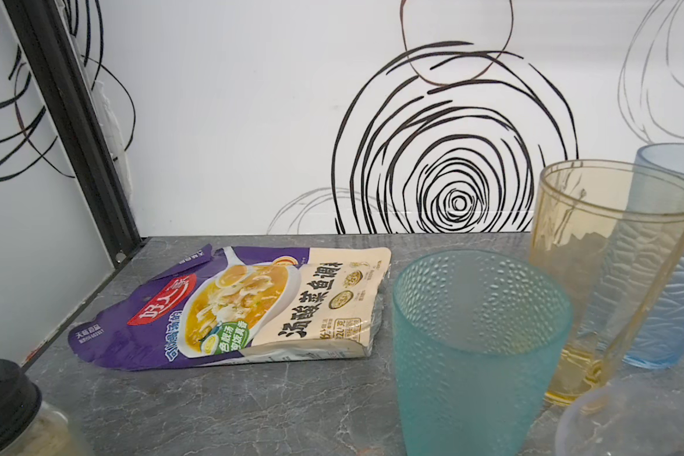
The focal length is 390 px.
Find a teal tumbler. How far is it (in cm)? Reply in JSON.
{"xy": [475, 402], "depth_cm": 16.3}
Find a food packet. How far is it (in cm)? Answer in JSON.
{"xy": [246, 303], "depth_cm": 32.9}
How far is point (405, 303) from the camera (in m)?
0.193
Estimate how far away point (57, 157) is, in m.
0.421
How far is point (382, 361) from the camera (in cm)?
30.7
